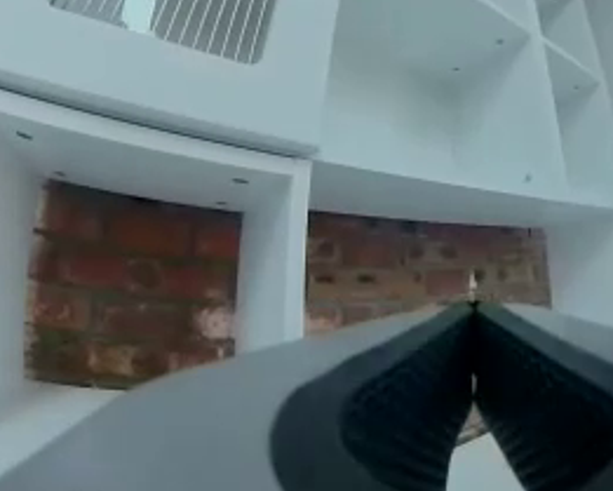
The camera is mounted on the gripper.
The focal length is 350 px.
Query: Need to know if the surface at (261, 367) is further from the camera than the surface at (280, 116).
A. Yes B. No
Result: B
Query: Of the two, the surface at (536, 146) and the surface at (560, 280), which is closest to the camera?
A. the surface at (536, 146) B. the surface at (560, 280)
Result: A
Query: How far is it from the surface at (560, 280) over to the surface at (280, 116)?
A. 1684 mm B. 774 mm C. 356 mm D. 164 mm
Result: B
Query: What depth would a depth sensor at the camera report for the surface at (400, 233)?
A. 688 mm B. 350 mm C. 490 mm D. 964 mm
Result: A
